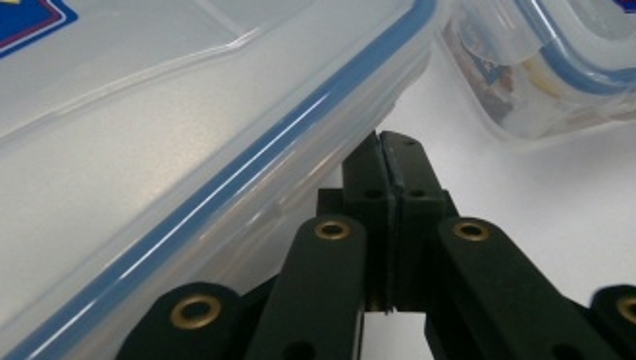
**Tell me if pixel (430,289) is farther away than the smaller box located at (598,33).**
No

**Tell me if pixel (579,174) is farther away than pixel (397,233).**
Yes

**Tell me if pixel (579,276) is farther away than pixel (521,268).**
Yes

**Depth of pixel (554,178) from the viewer, in cm?**
17.6 centimetres

